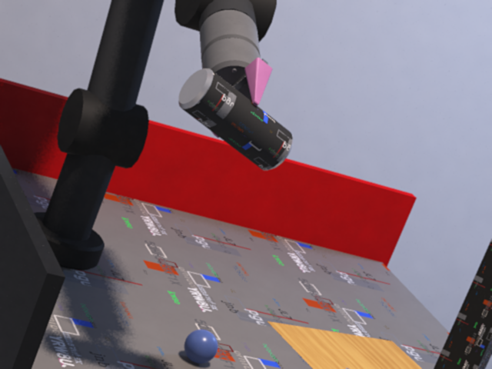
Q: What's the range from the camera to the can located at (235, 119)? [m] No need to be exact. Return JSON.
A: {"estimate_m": 1.6}
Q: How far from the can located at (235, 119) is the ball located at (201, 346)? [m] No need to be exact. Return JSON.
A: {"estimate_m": 0.4}
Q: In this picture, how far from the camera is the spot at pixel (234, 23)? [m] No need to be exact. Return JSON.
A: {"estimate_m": 1.7}
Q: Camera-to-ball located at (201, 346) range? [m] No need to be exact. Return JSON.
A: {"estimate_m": 1.9}
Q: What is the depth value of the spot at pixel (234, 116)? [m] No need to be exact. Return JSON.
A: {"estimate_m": 1.6}
